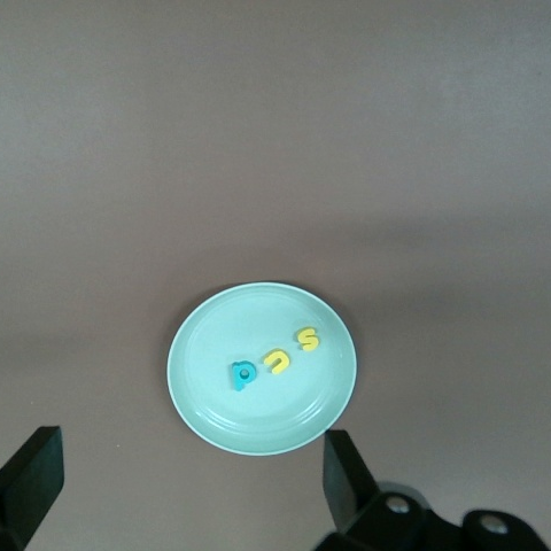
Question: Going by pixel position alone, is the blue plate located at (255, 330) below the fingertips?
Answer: no

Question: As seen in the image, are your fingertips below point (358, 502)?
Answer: no

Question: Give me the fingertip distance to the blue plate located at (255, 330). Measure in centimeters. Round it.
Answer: 31

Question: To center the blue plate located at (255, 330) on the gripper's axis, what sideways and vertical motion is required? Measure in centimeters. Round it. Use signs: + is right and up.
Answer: [4, -3]

